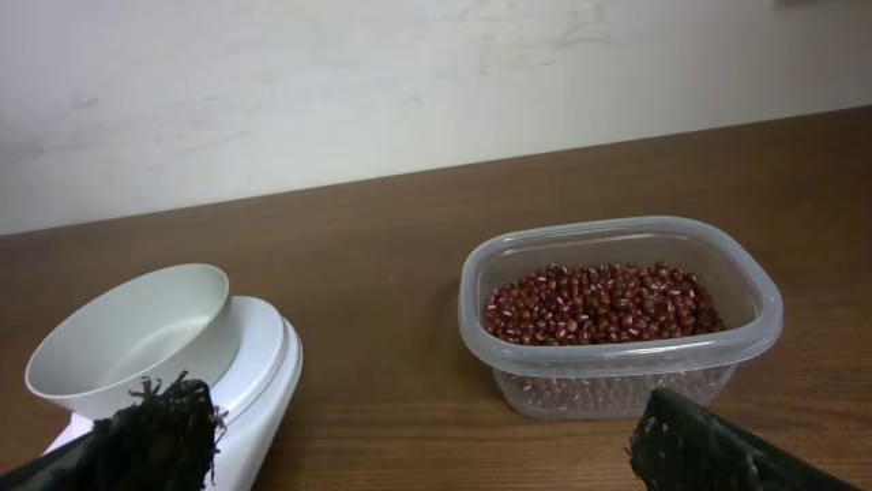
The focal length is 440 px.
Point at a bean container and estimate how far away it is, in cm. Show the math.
Position in the image: (570, 382)
Opposite edges: (463, 334), (781, 302)
Apparent span = sqrt((781 - 463)^2 + (334 - 302)^2) = 320 px
Real span: about 15.5 cm
Distance from the camera = focal length * real span / apparent span = 440 * 15.5 / 320 = 21.3 cm
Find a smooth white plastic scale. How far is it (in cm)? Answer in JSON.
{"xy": [252, 390], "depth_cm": 27.7}
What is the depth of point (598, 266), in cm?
29.6
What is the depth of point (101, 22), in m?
0.543
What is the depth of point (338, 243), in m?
0.492
